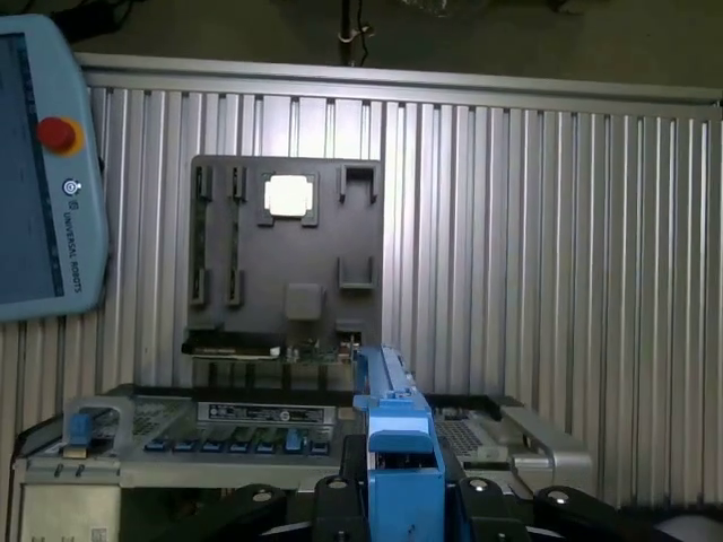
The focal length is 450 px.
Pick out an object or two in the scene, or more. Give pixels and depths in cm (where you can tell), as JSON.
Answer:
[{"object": "small square processor chip", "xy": [289, 194], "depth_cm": 46.1}, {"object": "tabletop", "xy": [541, 226], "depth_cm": 50.0}, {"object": "pale blue teach pendant", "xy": [33, 171], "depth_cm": 43.2}, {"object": "disk", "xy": [389, 408]}, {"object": "dark grey fixture plate", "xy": [287, 260], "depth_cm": 47.2}, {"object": "red button", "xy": [60, 133], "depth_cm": 41.3}]

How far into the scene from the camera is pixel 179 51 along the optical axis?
1.29 meters

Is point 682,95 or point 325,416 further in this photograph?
point 682,95

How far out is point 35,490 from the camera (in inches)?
11.97

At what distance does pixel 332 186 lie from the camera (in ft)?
1.57

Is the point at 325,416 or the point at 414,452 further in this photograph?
the point at 325,416

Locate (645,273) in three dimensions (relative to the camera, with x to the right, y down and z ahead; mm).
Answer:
(328, -3, 507)

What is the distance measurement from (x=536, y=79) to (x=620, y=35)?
48.00 inches

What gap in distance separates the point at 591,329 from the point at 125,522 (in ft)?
1.58

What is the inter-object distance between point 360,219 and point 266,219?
0.328ft

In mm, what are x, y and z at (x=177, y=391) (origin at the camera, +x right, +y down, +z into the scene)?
(-192, 121, 465)

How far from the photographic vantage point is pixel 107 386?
46.4cm

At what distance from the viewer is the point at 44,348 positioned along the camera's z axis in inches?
18.30

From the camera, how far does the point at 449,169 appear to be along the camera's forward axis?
0.49m

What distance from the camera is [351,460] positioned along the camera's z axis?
0.11 metres

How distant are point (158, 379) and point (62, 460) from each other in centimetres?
16.4

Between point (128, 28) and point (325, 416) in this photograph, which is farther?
point (128, 28)

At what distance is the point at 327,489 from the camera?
97mm
